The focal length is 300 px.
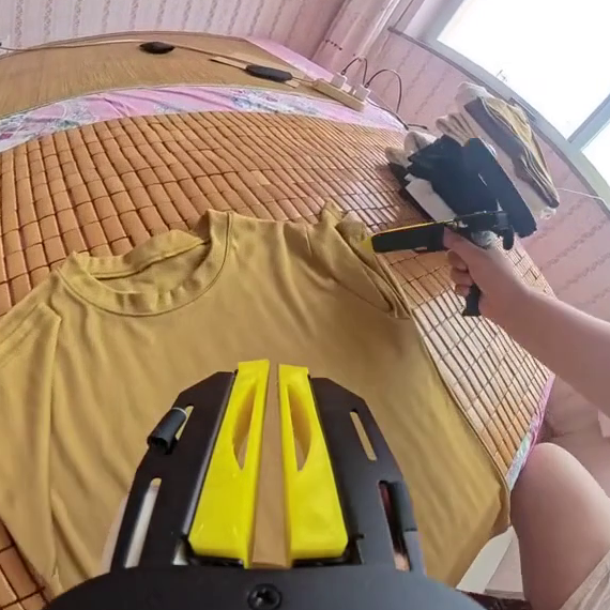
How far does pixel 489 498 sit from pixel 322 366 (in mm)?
295

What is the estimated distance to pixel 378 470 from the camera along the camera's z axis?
7.3 cm

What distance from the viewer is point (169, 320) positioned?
274 millimetres

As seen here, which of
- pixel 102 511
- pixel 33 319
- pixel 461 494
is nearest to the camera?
pixel 102 511

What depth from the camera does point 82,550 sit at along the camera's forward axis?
5.04 inches

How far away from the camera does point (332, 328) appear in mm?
347

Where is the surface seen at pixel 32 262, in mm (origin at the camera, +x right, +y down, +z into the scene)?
(-289, -61, 243)

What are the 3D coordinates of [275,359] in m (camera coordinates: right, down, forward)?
(-0.029, 0.053, 0.296)

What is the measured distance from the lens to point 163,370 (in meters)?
0.244

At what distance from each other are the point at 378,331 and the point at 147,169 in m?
0.392

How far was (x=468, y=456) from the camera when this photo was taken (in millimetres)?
324

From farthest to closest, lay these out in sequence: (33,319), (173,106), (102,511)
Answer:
(173,106) > (33,319) > (102,511)

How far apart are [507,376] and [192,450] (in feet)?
1.860

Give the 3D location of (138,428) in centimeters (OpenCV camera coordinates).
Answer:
(-13.6, 9.7, 20.7)

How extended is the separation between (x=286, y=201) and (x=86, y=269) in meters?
0.298

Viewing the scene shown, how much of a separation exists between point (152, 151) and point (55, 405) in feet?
1.316

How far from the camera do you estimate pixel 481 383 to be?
1.369 ft

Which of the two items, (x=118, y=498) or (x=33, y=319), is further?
(x=33, y=319)

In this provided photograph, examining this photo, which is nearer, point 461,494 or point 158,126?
point 461,494

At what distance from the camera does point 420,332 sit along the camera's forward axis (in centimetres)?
39.3

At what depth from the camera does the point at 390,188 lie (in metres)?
0.642

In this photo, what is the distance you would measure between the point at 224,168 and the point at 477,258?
37.9 cm

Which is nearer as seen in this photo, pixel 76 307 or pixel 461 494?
pixel 76 307
